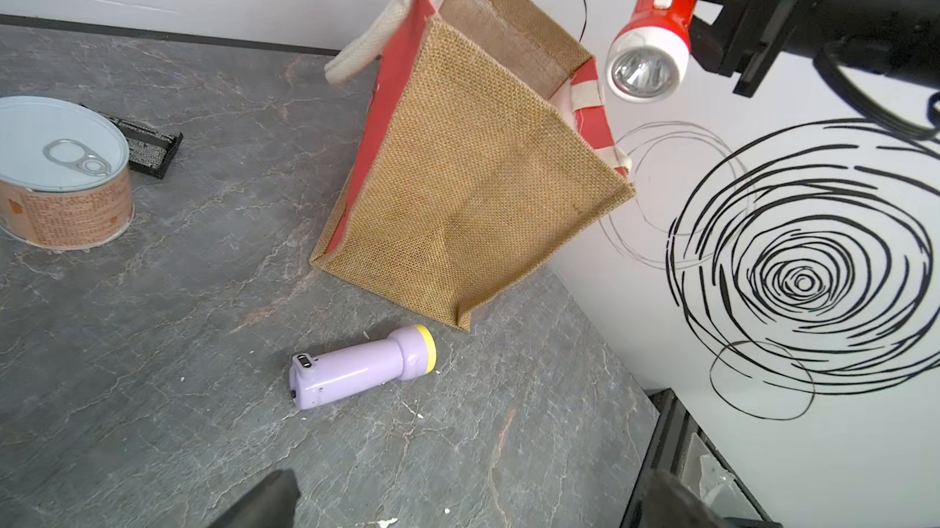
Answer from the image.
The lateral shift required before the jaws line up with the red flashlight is 100 mm right.
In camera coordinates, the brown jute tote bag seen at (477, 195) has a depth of 331 mm.
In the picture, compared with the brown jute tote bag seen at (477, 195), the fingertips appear lower.
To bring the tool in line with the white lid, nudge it left.
